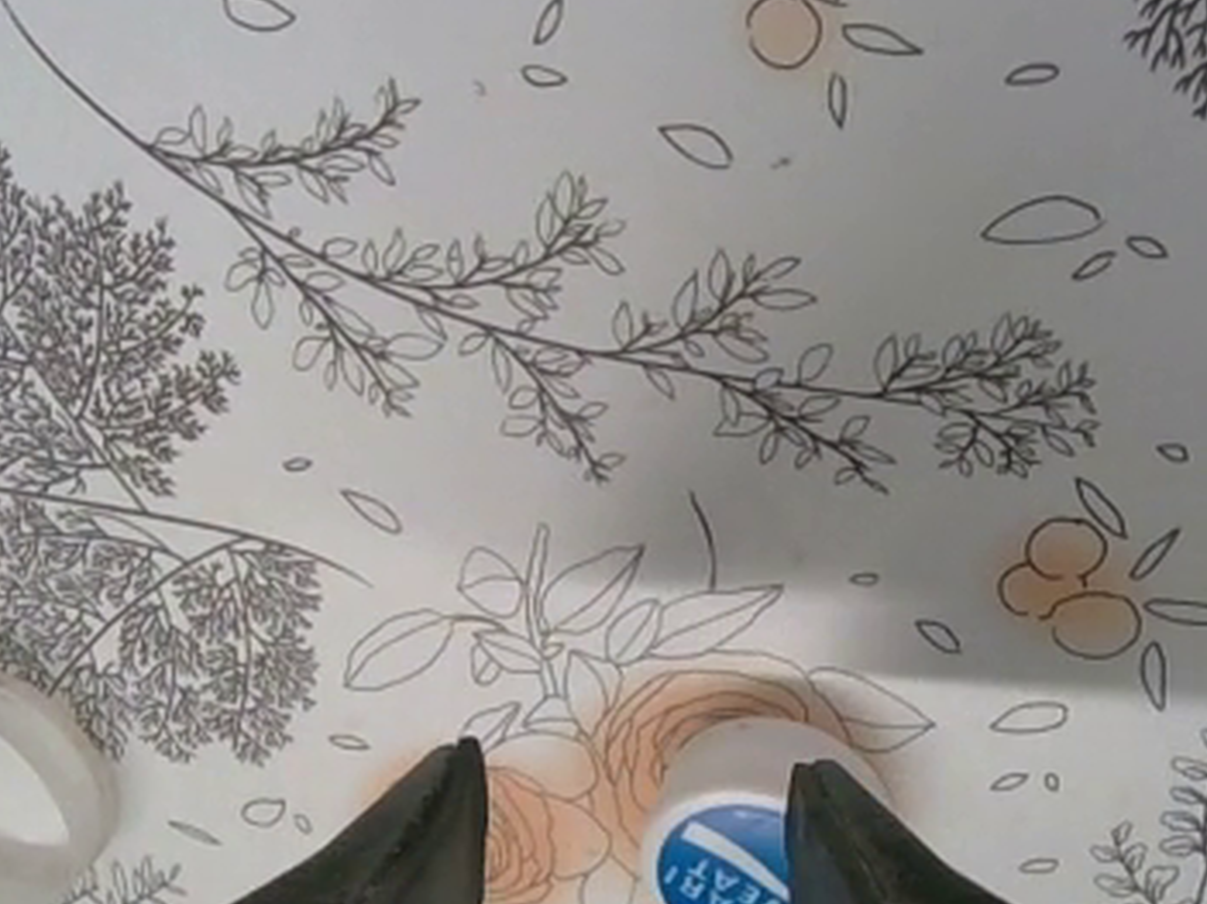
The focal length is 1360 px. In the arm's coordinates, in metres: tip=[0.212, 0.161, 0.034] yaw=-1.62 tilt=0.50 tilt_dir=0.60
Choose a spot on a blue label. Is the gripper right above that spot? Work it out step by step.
Blue label: at (723, 867)
Going straight down, the gripper lands at: (698, 673)
Gap right in the image ≈ 0.009 m
Gap up in the image ≈ -0.017 m
Image right, in the arm's axes = (cos(yaw), sin(yaw)) = (cos(-1.62), sin(-1.62)) = (-0.049, -0.999)
Image up, in the arm's axes = (-sin(yaw), cos(yaw)) = (0.999, -0.049)
Move = gap right × image right + gap up × image up = 0.009 × (-0.049, -0.999) + (-0.017) × (0.999, -0.049) = (-0.017, -0.008) m
New position = tip + move = (0.212, 0.161) + (-0.017, -0.008) = (0.195, 0.153) m
Distance to move = √((-0.017)² + (-0.008)²) = 0.019 m
Lined up (within 0.02 m)? 0.019 < 0.02, so yes
